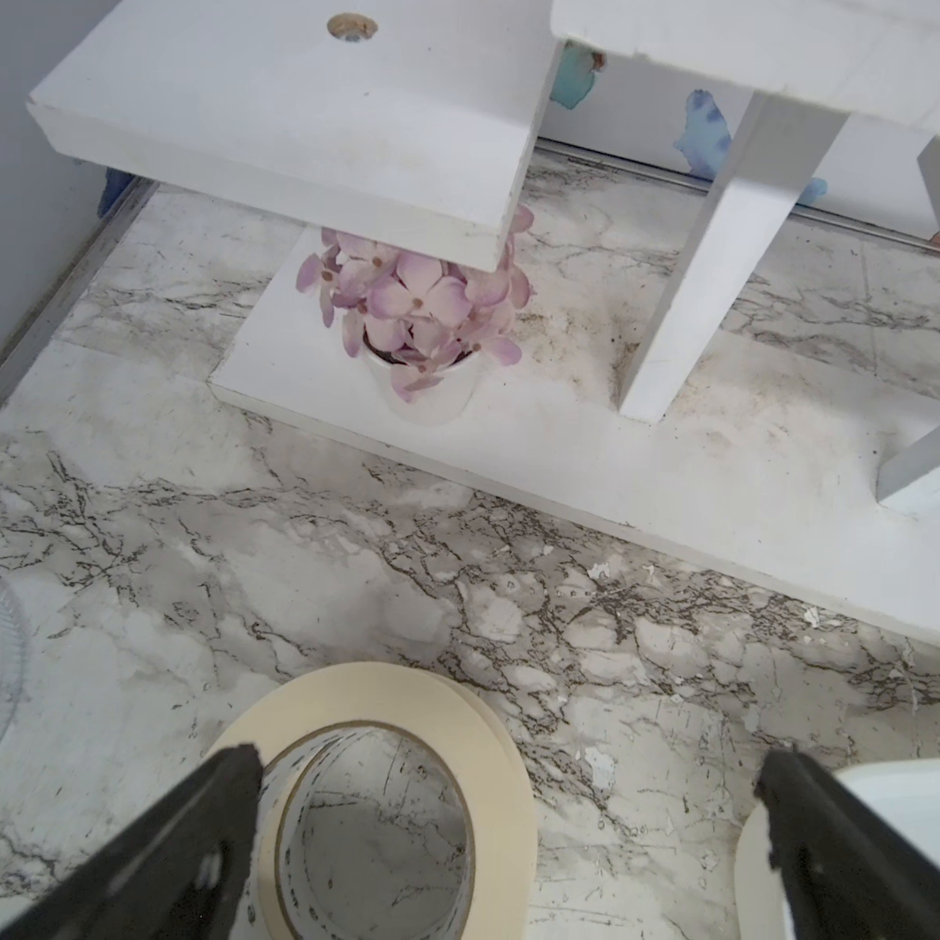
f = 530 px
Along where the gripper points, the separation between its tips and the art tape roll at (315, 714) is 6.8 cm.
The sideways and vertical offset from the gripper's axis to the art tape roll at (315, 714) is 6.7 cm to the left and 6.5 cm down.
